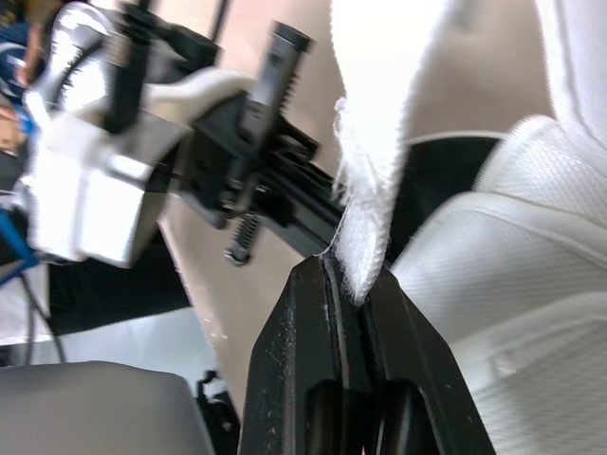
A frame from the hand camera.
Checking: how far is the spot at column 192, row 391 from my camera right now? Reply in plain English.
Its depth is about 35.1 centimetres.

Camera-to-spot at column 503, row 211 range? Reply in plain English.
Close to 11.8 centimetres.

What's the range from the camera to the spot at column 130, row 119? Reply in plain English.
That's 11.5 centimetres.

